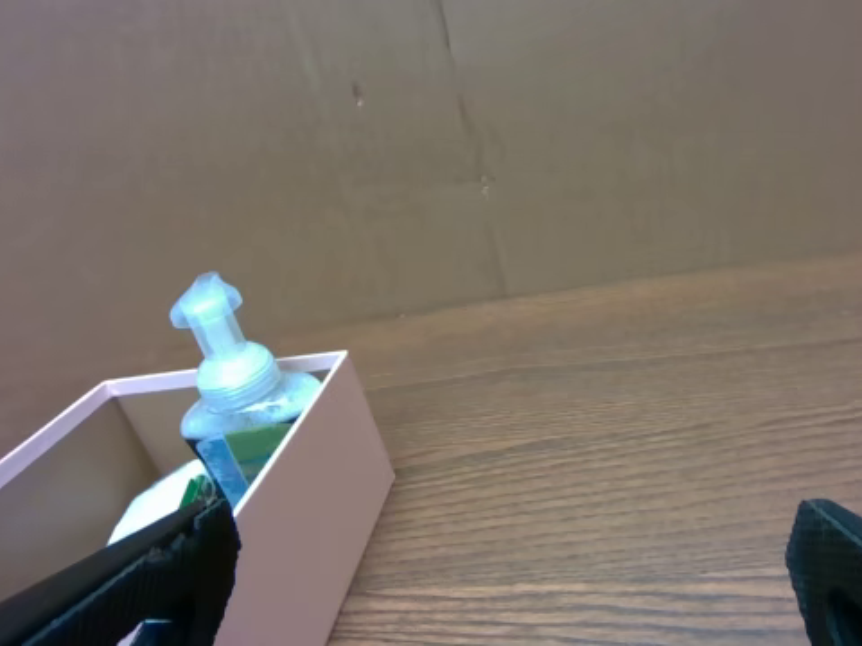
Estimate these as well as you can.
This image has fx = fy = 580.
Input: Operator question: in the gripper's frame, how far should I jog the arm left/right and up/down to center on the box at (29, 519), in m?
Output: left by 0.282; down by 0.177
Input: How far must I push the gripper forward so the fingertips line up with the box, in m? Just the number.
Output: 0.187
